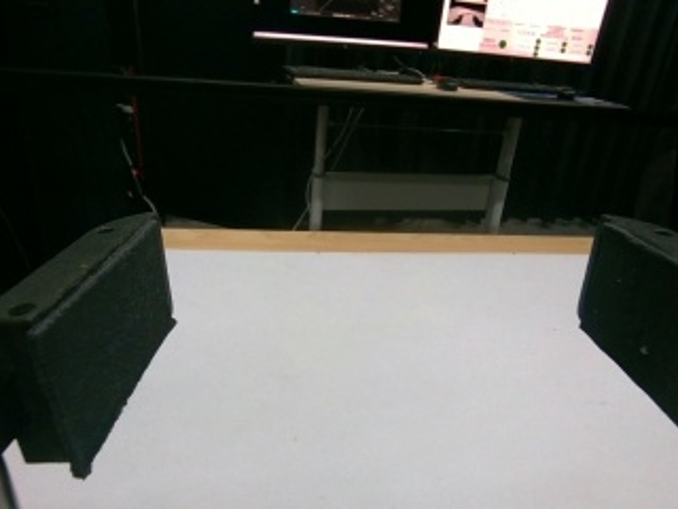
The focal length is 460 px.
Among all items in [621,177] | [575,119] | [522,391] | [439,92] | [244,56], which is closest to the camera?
[522,391]

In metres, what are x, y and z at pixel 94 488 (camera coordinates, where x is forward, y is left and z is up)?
(0.201, 0.107, -0.103)

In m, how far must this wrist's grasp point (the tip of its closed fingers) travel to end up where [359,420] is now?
0.16

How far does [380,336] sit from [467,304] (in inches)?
3.67

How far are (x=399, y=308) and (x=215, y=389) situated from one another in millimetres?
158

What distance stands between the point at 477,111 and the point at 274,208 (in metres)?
1.19

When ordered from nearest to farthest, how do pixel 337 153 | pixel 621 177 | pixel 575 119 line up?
pixel 575 119
pixel 337 153
pixel 621 177

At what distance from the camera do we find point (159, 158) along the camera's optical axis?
203.5 cm

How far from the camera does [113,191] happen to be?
141.7 centimetres

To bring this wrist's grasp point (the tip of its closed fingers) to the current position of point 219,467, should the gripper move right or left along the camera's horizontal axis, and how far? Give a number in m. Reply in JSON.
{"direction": "left", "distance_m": 0.067}

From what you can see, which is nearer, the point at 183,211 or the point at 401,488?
the point at 401,488

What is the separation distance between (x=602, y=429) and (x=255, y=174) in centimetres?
197.0

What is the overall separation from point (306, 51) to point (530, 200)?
1.50 metres

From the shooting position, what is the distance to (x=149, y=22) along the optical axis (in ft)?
5.87

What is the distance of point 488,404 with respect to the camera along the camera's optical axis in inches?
10.62

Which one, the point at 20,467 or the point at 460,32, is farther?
the point at 460,32

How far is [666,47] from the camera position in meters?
2.20

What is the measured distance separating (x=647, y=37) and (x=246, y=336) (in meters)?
2.65

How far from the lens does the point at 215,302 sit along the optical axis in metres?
0.35

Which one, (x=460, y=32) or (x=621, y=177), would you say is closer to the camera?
(x=460, y=32)

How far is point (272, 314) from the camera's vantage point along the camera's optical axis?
0.34 m

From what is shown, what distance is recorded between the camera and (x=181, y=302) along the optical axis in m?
0.35

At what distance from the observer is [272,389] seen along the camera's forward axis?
0.880 ft

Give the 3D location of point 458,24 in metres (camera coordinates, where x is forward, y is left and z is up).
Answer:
(1.503, -0.393, 0.755)

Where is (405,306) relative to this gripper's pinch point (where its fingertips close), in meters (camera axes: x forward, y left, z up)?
(0.256, -0.043, -0.040)

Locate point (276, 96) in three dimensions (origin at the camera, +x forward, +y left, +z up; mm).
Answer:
(1074, 146, 368)

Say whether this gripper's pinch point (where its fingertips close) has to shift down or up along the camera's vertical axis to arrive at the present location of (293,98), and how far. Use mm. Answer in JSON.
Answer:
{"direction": "up", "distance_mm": 367}
